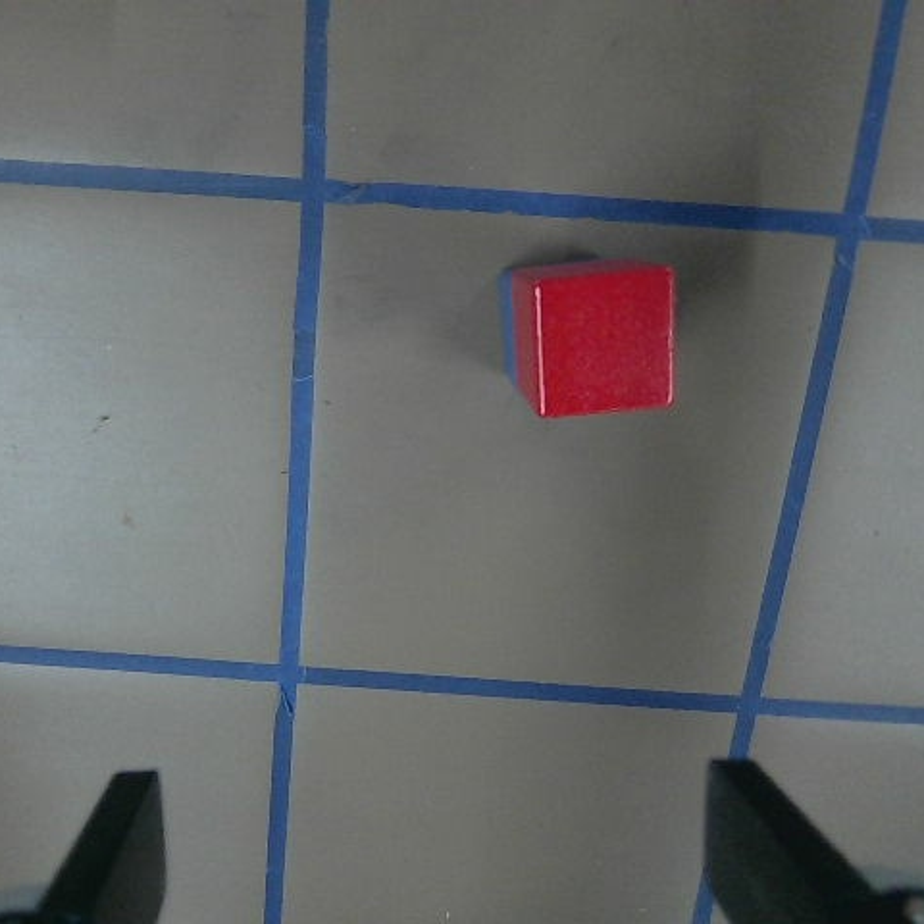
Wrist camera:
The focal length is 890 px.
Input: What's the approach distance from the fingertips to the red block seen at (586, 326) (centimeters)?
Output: 18.5 cm
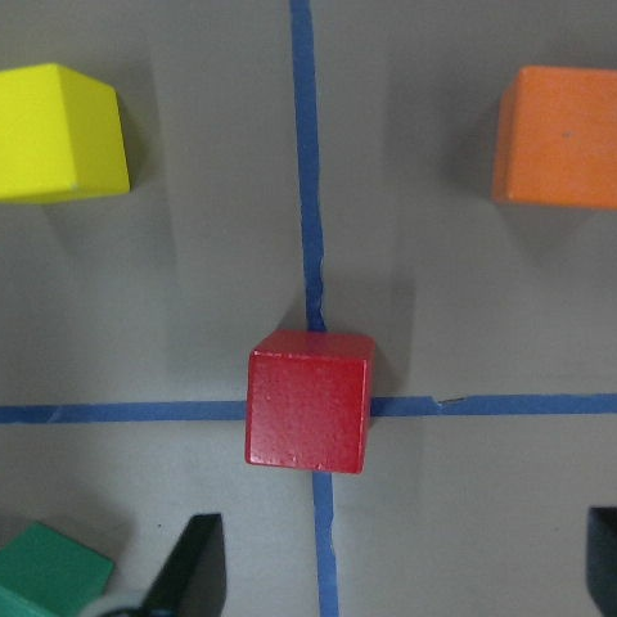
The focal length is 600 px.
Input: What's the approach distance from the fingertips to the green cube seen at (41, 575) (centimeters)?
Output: 12.0 cm
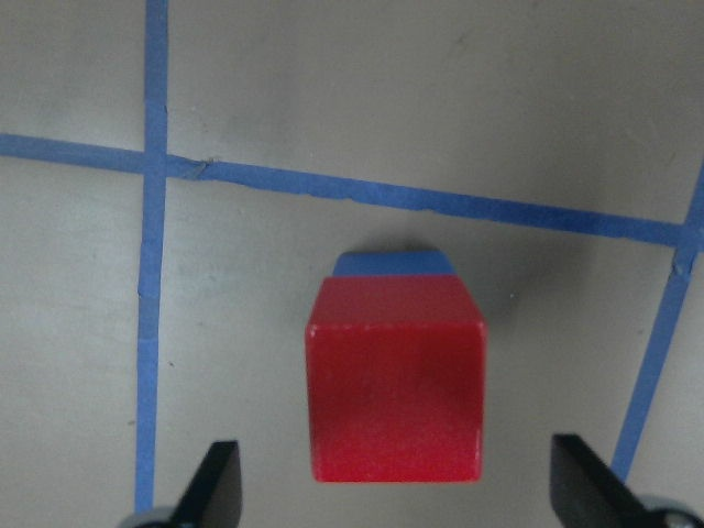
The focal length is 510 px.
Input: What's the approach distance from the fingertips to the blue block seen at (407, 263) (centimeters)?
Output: 5.5 cm
